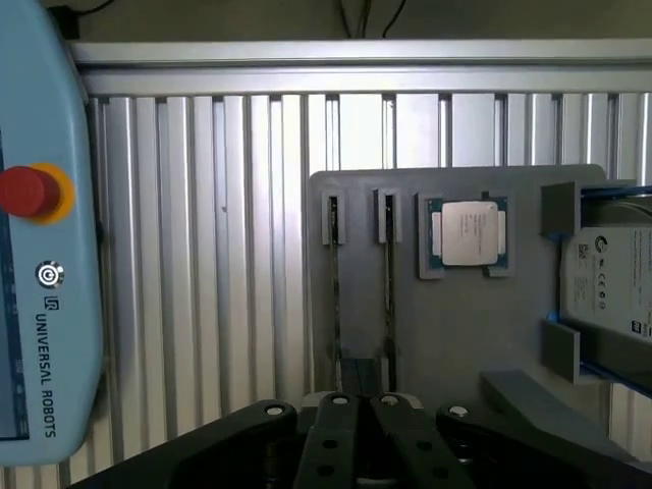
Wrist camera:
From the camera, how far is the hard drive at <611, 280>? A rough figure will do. about 0.23 m
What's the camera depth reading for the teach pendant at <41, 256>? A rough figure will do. about 0.24 m
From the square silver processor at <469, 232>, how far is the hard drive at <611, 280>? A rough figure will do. about 0.08 m
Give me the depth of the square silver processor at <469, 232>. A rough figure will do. about 0.27 m
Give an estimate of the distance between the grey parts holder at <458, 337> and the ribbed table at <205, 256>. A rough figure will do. about 0.19 m
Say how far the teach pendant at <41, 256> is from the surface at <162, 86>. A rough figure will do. about 0.14 m
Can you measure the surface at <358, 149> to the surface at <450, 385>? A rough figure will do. about 0.18 m
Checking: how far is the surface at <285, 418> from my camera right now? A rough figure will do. about 0.10 m
